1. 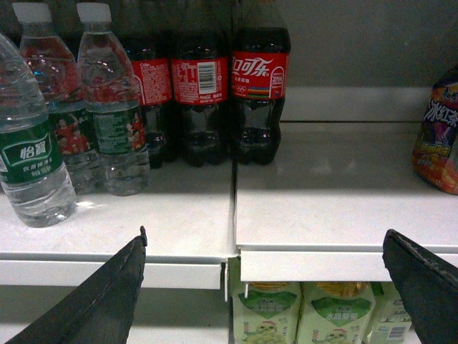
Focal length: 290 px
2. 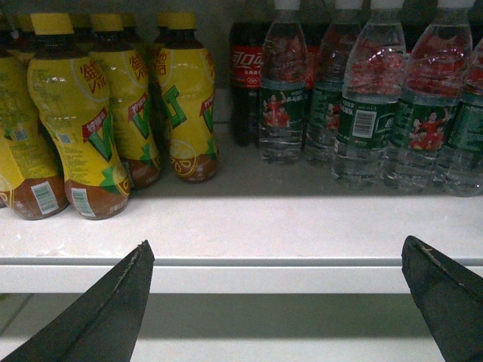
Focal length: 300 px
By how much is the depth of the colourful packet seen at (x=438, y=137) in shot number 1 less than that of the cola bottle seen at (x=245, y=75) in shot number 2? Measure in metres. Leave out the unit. 0.087
